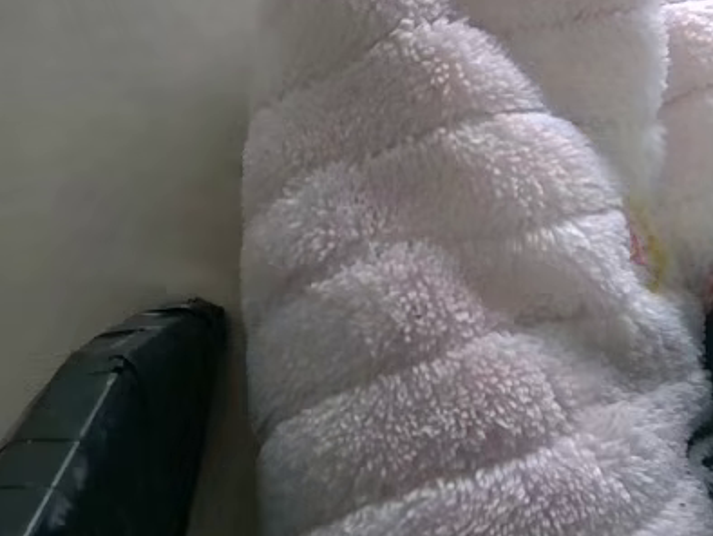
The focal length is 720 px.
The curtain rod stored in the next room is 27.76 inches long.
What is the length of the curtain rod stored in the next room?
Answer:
The curtain rod is 27.76 inches long.
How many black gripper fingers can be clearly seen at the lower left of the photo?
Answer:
One black gripper finger can be clearly seen at the lower left.
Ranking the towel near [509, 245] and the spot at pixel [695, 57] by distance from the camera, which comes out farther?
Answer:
The spot at pixel [695, 57]
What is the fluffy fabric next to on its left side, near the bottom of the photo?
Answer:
The fluffy fabric is next to a black gripper finger.
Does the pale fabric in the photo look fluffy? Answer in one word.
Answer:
Yes
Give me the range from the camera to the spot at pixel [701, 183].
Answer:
9.7 cm
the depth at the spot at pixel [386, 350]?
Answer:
7.2 cm
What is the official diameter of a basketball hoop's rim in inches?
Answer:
A basketball hoop's rim is 18 inches in diameter.
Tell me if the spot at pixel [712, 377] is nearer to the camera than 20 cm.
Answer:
Yes
